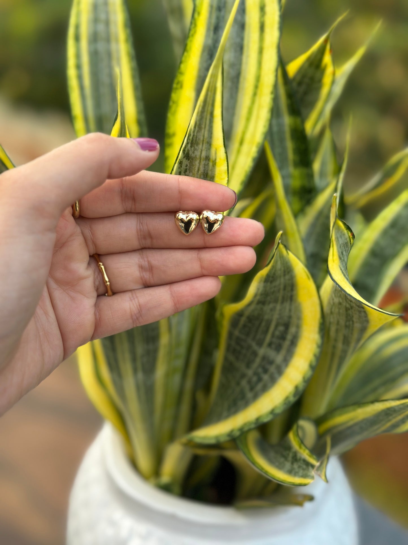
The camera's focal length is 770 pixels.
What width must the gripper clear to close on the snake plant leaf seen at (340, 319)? 5.3 cm
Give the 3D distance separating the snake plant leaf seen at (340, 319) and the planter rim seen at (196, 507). 20.4 cm
